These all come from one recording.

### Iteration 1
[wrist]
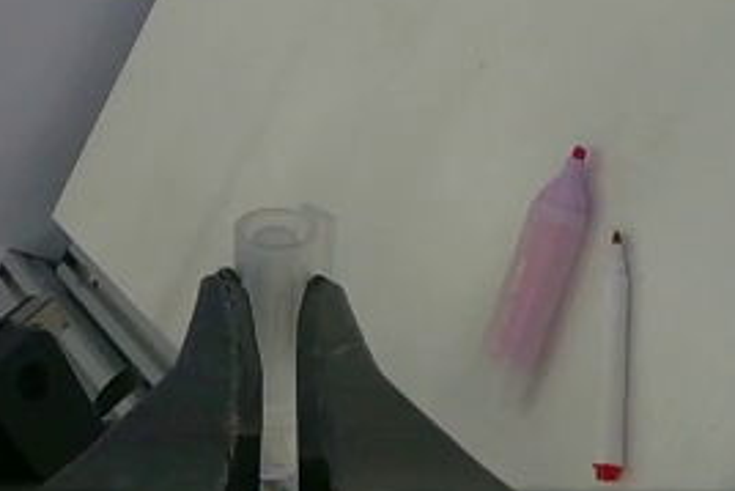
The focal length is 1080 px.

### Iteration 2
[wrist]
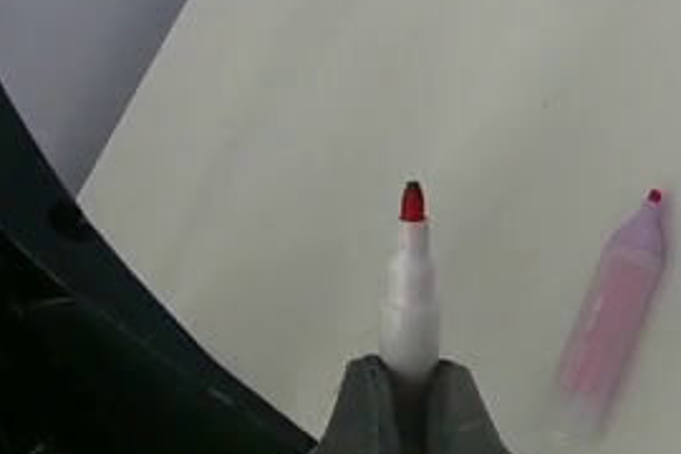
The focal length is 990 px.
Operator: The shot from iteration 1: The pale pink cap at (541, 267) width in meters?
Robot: 0.025 m
